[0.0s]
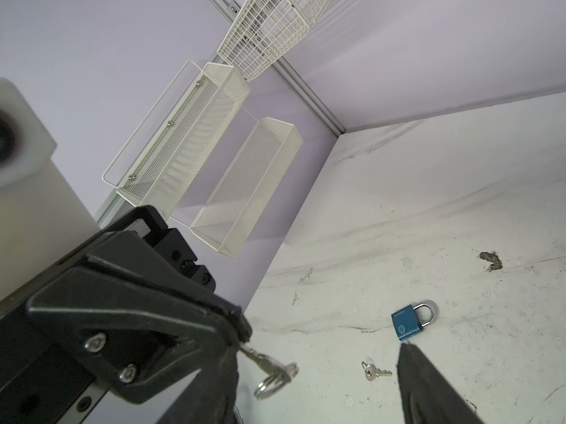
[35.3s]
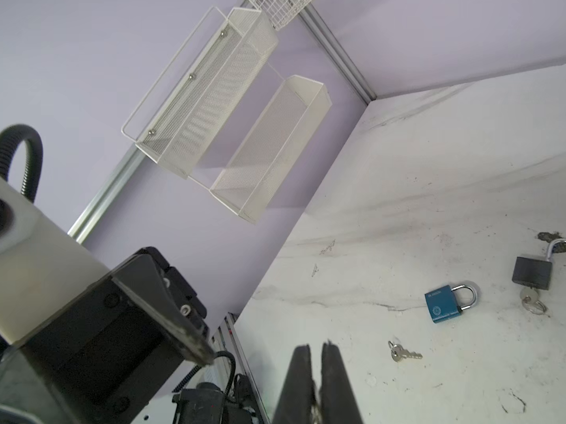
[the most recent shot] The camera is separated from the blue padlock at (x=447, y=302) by 0.317m.
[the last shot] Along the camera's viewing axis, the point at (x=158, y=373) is 0.172m out.
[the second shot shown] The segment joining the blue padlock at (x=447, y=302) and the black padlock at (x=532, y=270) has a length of 0.097m.
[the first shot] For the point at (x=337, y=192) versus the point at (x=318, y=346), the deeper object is the point at (x=337, y=192).
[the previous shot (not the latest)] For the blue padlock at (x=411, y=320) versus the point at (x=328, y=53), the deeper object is the point at (x=328, y=53).
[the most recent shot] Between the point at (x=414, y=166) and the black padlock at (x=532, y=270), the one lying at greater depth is the point at (x=414, y=166).
